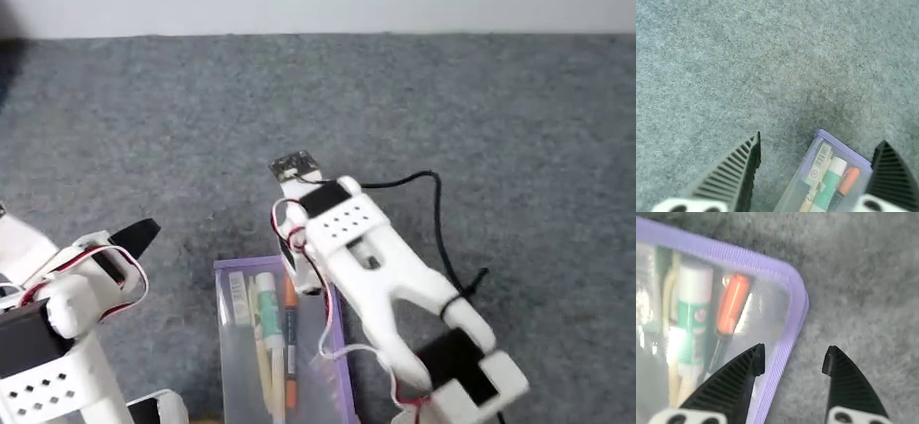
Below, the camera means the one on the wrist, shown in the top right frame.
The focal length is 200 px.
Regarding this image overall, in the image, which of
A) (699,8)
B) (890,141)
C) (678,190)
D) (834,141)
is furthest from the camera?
(890,141)

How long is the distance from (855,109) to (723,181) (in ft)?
0.84

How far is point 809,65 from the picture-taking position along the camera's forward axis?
0.28m

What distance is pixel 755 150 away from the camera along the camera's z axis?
117 mm

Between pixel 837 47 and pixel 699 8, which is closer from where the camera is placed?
pixel 699 8

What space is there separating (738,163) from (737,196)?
0.067 ft

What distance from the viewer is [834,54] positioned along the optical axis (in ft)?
0.97

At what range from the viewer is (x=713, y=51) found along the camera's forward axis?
0.26 meters

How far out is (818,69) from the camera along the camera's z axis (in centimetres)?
28.8

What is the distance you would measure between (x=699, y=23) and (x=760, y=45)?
3.17 inches

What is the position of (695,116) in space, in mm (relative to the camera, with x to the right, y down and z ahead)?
(-100, 11, 245)

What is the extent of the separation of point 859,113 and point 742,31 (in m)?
0.20

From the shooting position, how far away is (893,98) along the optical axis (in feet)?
1.04

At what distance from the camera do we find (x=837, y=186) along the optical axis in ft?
0.93

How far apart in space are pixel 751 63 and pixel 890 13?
0.807 ft

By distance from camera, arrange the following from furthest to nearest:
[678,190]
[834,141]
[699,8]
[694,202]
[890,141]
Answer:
[890,141] → [834,141] → [699,8] → [678,190] → [694,202]

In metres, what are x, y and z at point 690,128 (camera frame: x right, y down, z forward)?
(-0.104, 0.027, 0.243)

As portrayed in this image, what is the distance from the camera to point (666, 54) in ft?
0.80

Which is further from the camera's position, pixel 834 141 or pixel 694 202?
pixel 834 141

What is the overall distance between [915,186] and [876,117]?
24.6 cm

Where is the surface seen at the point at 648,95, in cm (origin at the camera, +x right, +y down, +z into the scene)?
(-15.0, -1.3, 23.5)

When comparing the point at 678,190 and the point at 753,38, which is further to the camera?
the point at 753,38

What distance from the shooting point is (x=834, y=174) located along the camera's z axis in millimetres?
284
